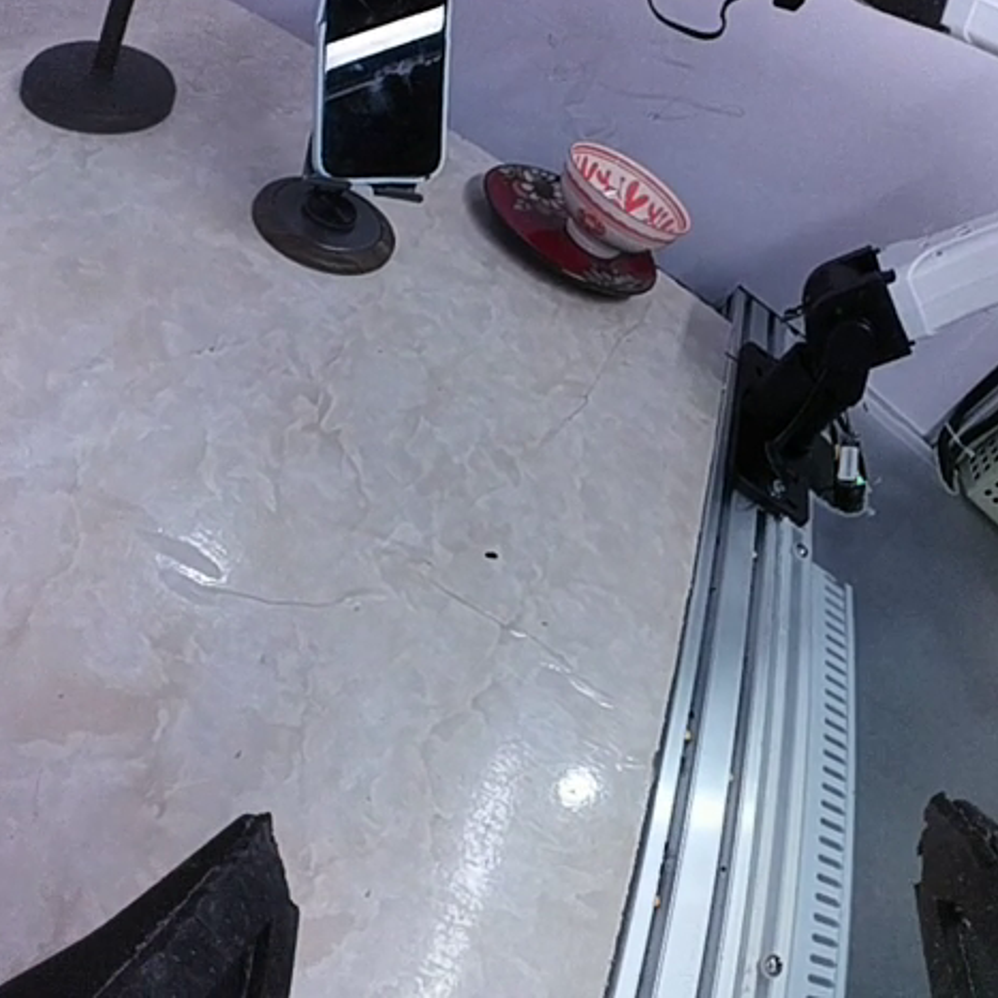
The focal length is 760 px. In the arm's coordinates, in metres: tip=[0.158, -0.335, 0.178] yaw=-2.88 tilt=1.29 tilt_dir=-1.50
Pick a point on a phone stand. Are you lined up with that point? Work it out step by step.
Phone stand: at (315, 219)
Where the gripper would land if it went straight down: (320, 968)
Gap right in the image: about -0.098 m
Gap up in the image: about 0.376 m
Image right, in the arm's axes = (cos(yaw), sin(yaw)) = (cos(-2.88), sin(-2.88)) = (-0.966, -0.259)
Image up, in the arm's axes = (-sin(yaw), cos(yaw)) = (0.259, -0.966)
Move = gap right * image right + gap up * image up = -0.098 * (-0.966, -0.259) + 0.376 * (0.259, -0.966) = (0.192, -0.338) m
New position = tip + move = (0.158, -0.335) + (0.192, -0.338) = (0.350, -0.673) m
Distance to move = sqrt(0.192^2 + (-0.338)^2) = 0.389 m
Lined up (within 0.02 m)? 0.389 >= 0.02, so no
